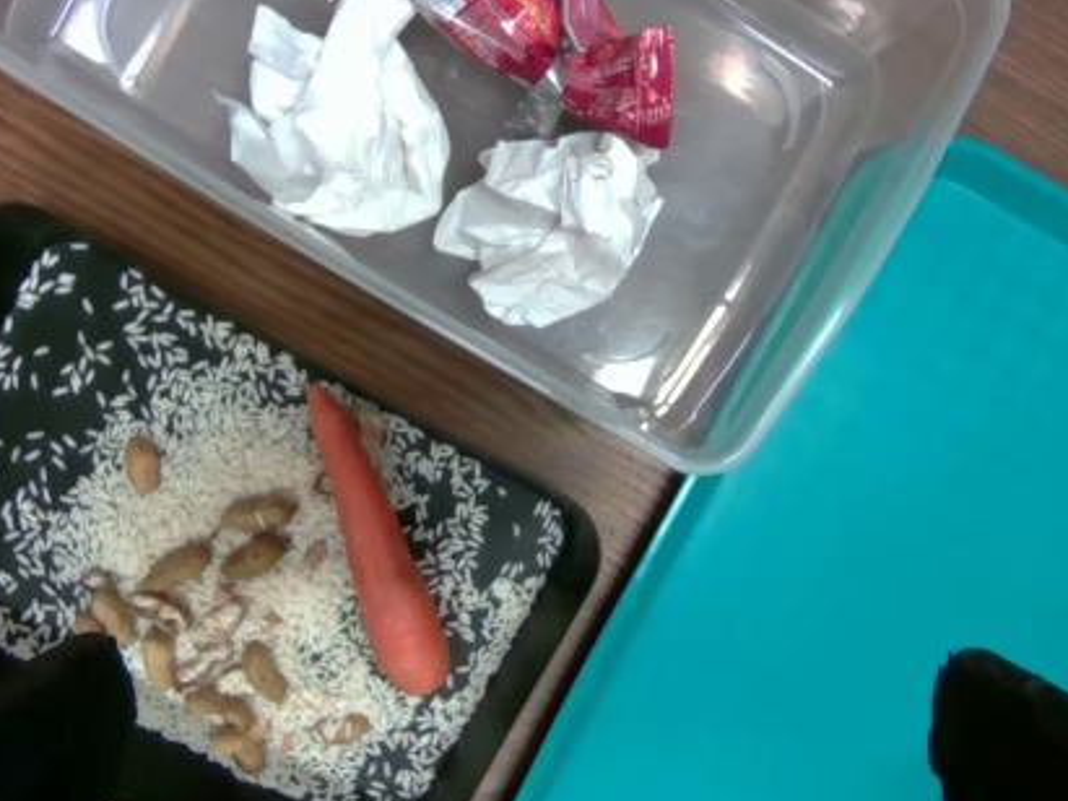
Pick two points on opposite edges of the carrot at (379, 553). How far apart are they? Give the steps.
Actual size ≈ 12.5 cm
Edges: (325, 391), (425, 692)
Size in the image = √((425 - 325)² + (692 - 391)²) = 317 px
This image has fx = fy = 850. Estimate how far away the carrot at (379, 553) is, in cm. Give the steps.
Distance from the camera = focal length · actual size / size in the image = 850 · 12.5 / 317 = 33.5 cm
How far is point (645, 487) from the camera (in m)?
0.362
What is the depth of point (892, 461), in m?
0.364
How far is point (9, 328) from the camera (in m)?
0.342
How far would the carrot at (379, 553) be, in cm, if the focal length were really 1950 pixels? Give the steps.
Distance from the camera = focal length · actual size / size in the image = 1950 · 12.5 / 317 = 76.9 cm
